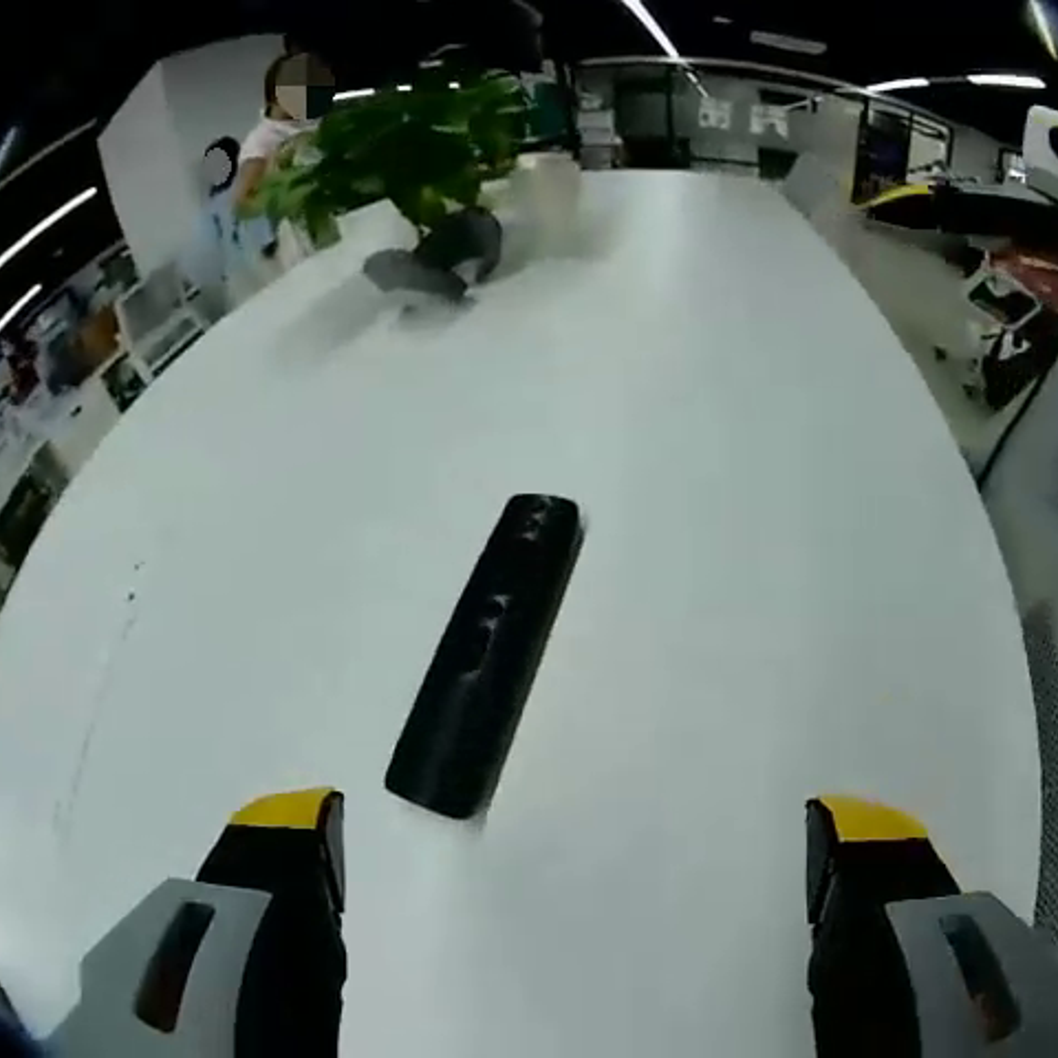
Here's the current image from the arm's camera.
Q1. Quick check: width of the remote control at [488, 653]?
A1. 41 mm

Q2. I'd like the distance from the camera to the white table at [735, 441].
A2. 259 mm

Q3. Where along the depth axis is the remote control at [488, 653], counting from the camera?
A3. 180 mm

